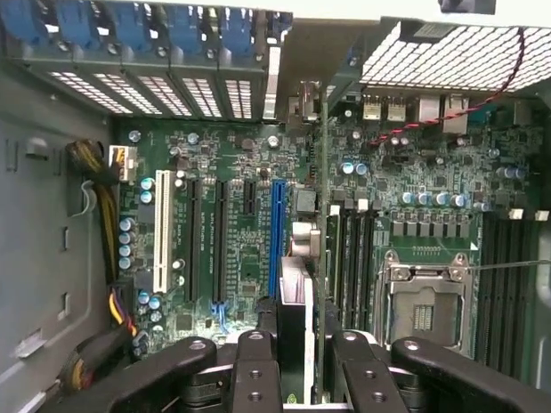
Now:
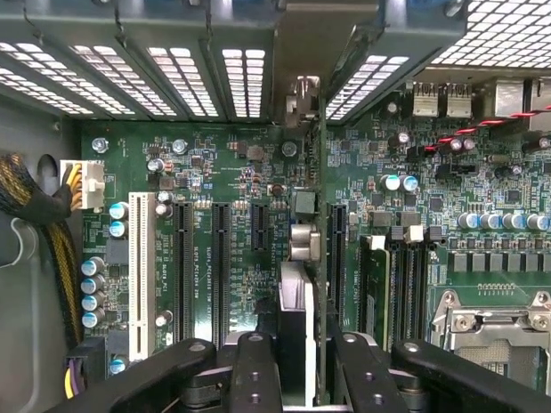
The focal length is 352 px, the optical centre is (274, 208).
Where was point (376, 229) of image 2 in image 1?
[335, 202]
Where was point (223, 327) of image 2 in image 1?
[222, 274]
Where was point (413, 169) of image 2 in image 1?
[365, 159]
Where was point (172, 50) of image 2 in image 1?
[196, 79]
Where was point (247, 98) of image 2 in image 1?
[241, 105]
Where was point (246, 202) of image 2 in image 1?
[240, 180]
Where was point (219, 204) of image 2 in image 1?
[221, 181]
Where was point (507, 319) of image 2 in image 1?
[433, 273]
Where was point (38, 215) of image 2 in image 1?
[103, 181]
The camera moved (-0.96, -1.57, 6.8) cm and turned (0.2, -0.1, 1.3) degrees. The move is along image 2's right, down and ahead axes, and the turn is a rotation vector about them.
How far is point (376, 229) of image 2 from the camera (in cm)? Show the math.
Match in image 1: (335, 202)
Lens distortion: small
Corrected for the turn = (335, 202) rotated by (-0.2, 0.1, -1.3) degrees = (335, 202)
Disparity in x = 335 - 376 = -41 px
Pixels from centre = 335 - 274 = 61 px
Depth = (focal length * move right - pixels from centre * move ahead) / disparity = (352 * (-0.96) - 61 * 6.8) / (-41) = (-337.92 - 414.8) / (-41) = -752.72 / (-41) = 18.4 cm
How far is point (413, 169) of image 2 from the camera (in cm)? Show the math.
Match in image 1: (365, 159)
Lens distortion: small
Corrected for the turn = (365, 159) rotated by (-0.2, 0.1, -1.3) degrees = (364, 158)
Disparity in x = 364 - 413 = -49 px
Pixels from centre = 364 - 274 = 90 px
Depth = (focal length * move right - pixels from centre * move ahead) / disparity = (352 * (-0.96) - 90 * 6.8) / (-49) = (-337.92 - 612) / (-49) = -949.92 / (-49) = 19.4 cm
